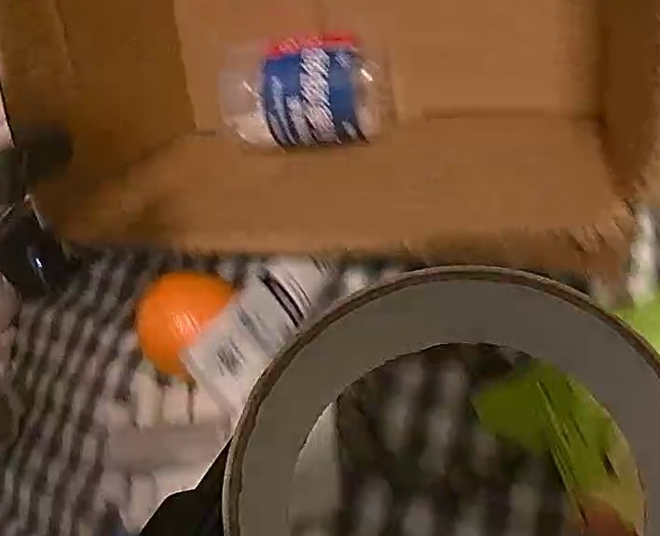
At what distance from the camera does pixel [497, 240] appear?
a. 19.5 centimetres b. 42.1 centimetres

a

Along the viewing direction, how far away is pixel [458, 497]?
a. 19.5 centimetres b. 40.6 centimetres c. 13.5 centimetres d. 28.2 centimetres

a

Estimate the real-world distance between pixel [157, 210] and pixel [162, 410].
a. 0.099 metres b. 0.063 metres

a

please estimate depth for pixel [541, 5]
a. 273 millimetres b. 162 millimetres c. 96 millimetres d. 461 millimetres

a

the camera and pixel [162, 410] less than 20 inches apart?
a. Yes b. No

a

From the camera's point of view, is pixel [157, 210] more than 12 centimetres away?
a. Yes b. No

a

